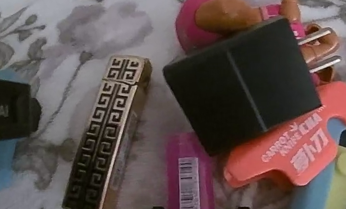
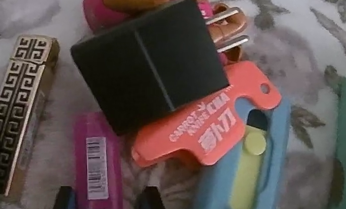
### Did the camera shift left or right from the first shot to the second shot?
Right.

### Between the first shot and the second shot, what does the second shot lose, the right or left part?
Left.

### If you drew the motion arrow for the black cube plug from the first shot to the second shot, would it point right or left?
Left.

